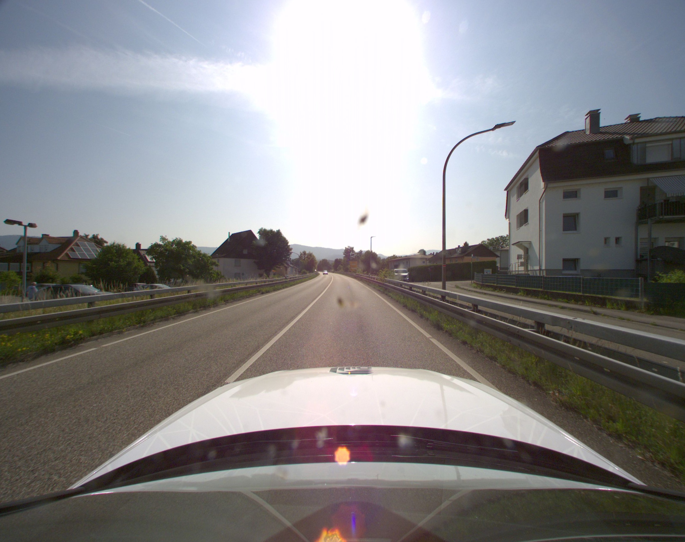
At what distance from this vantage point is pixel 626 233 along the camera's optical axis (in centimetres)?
1676

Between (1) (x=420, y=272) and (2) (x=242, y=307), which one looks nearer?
(2) (x=242, y=307)

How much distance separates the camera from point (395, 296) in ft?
42.9

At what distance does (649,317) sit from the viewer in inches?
370

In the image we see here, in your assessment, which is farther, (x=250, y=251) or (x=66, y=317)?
(x=250, y=251)

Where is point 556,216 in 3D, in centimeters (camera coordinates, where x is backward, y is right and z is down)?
(-1806, 1478, -370)

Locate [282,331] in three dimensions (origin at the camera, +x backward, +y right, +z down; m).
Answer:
(-6.42, -1.62, 1.53)

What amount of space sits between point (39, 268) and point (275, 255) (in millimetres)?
35042

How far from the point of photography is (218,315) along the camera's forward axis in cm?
937

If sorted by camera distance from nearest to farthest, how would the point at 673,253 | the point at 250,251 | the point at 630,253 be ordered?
the point at 673,253, the point at 630,253, the point at 250,251

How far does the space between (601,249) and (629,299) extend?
28.5 feet

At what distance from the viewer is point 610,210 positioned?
17054mm

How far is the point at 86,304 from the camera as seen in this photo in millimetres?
6392

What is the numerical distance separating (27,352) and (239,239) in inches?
2238

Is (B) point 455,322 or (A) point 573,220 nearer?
(B) point 455,322

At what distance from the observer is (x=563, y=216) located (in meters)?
21.4

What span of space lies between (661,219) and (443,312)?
62.3 ft

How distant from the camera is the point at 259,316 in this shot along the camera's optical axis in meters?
8.76

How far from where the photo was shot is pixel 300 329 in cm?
669

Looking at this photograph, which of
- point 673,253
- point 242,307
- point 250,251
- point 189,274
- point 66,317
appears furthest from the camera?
point 250,251

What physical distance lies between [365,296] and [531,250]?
15946 millimetres

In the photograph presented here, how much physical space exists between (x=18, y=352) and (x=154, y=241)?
22.7m

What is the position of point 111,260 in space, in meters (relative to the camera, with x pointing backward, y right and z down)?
(-36.29, -33.42, -1.21)
